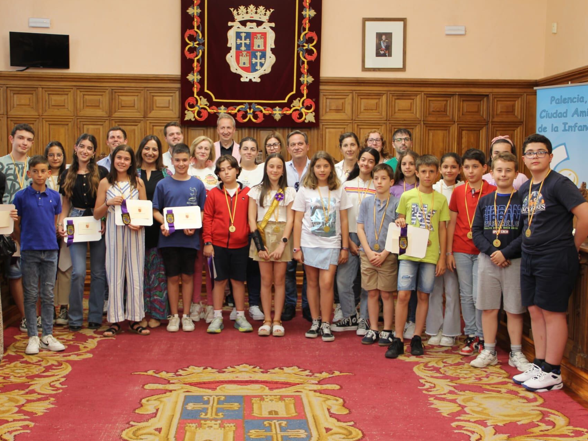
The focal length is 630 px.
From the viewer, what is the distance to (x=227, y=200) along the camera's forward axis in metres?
4.76

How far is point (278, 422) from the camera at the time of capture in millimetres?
3008

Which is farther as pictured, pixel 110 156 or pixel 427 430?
pixel 110 156

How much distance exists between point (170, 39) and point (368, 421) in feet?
21.0

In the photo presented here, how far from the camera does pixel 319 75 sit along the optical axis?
823cm

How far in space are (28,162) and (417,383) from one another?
292 centimetres

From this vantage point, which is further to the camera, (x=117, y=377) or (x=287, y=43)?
(x=287, y=43)

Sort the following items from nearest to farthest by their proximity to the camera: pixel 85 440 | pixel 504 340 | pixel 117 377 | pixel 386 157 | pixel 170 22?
pixel 85 440 < pixel 117 377 < pixel 504 340 < pixel 386 157 < pixel 170 22

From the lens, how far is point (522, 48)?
8.35m

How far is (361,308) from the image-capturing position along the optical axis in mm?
4847

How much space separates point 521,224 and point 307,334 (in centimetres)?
170

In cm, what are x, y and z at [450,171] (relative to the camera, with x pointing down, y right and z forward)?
(-35, 110, 445)

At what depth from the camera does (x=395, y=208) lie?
451 cm

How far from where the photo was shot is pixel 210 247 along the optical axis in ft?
15.3

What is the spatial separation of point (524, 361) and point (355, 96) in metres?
5.11

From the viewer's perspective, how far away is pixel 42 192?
4.21 m

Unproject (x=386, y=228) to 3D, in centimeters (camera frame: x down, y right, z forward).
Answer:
(6, 65, 449)

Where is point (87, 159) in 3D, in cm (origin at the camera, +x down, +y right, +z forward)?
(-47, -160, 482)

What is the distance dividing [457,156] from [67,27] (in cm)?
571

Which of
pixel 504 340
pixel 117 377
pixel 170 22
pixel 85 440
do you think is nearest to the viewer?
pixel 85 440

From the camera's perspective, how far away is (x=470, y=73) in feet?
27.5

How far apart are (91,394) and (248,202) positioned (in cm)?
195
